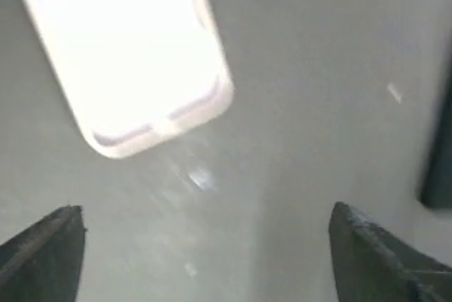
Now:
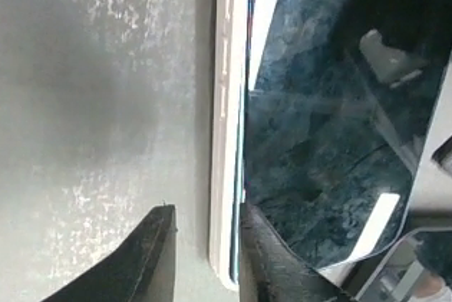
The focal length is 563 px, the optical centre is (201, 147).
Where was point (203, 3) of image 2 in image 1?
out of view
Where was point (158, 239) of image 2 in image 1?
on the gripper
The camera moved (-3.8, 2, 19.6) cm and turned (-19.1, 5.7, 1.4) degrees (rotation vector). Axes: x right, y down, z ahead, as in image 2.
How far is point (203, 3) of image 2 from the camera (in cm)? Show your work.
In image 1: out of view, so can't triangulate
Depth by eye ~ 14.5 cm
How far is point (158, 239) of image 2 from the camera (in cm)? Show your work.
In image 1: it moves with the camera, so can't triangulate
Depth by eye ~ 11.6 cm
